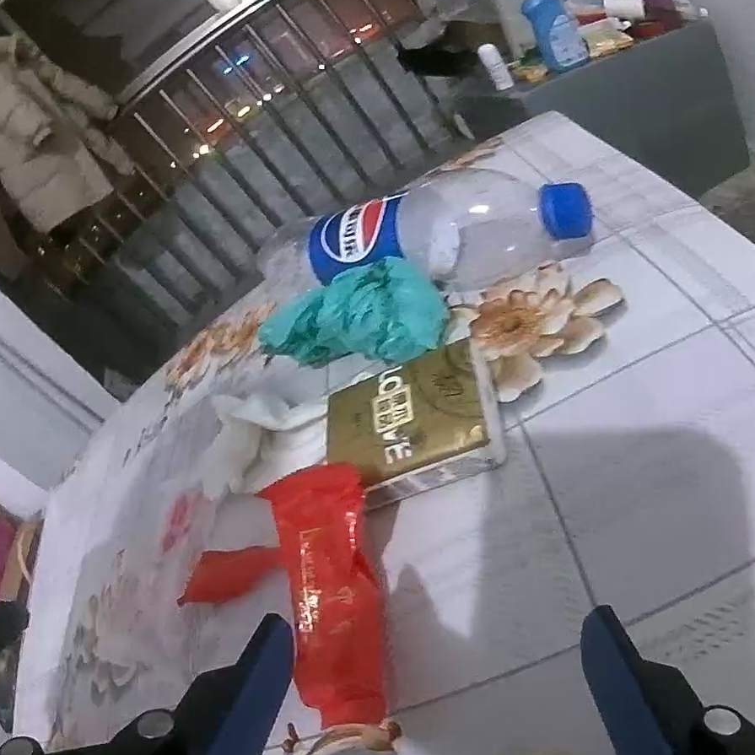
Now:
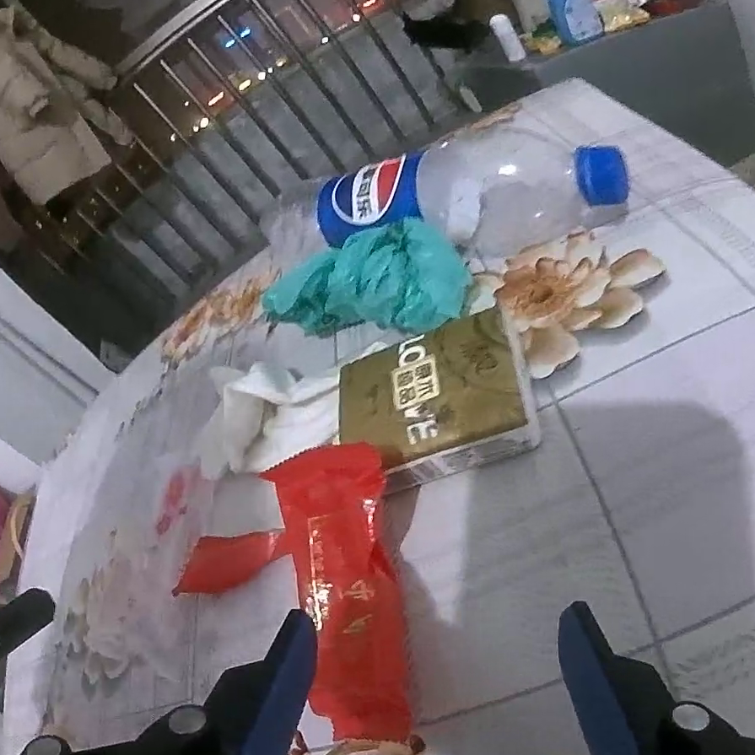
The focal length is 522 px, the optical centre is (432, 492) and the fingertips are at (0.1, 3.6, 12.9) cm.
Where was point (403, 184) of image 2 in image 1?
[385, 224]
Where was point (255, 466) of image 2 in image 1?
[252, 487]
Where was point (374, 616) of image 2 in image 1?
[357, 617]
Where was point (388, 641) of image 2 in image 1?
[369, 639]
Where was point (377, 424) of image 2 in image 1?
[359, 447]
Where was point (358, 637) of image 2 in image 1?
[343, 637]
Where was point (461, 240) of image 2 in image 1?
[440, 276]
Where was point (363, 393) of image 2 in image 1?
[348, 419]
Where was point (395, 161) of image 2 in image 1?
[378, 202]
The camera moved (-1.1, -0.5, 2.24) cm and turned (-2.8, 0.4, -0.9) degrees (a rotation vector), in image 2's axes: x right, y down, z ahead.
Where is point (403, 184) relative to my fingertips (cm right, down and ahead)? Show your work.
Match in image 1: (385, 224)
Lens distortion: too large to triangulate
Depth by eye ≈ 24.0 cm
Right of the camera ≈ -1.5 cm
Down from the camera ≈ -16.2 cm
From the fingertips = (right, down, depth) − fingertips = (-1.5, -16.2, 24.0) − (0.1, 3.6, 12.9) = (-1.6, -19.8, 11.1) cm
Would closing now pinch that exact spot? no
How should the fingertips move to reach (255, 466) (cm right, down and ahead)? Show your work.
Match in image 1: (252, 487)
Lens distortion: small
Without the rotation = (252, 487) rotated by (2.8, -0.4, 0.9) degrees = (248, 459)
Disparity in x = 248 − 255 = -7 px, too small to triangulate
Depth by eye ≈ 25.6 cm
Right of the camera ≈ -9.1 cm
Down from the camera ≈ -1.3 cm
From the fingertips = (right, down, depth) − fingertips = (-9.1, -1.3, 25.6) − (0.1, 3.6, 12.9) = (-9.2, -4.9, 12.7) cm
Would closing now pinch that exact spot? no
